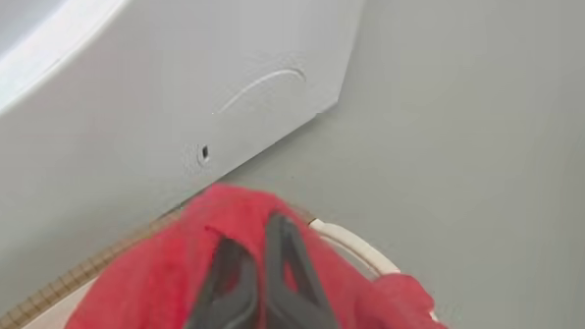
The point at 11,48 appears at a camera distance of 9.3 in.
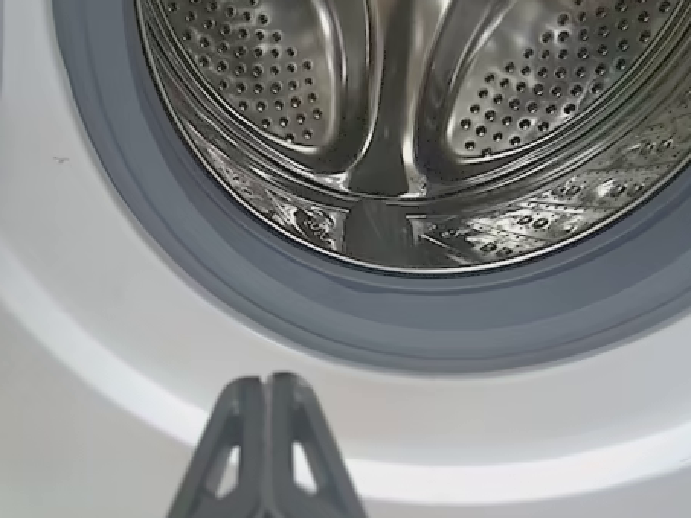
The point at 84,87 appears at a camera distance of 13.2 in.
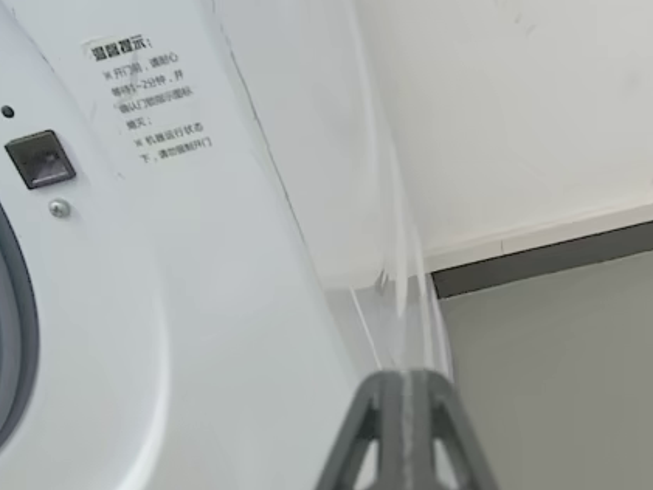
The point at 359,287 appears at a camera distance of 17.2 in.
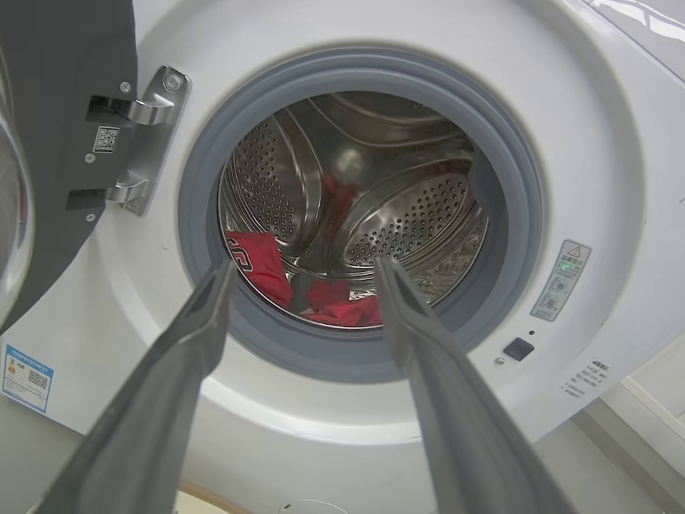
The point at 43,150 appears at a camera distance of 8.3 in.
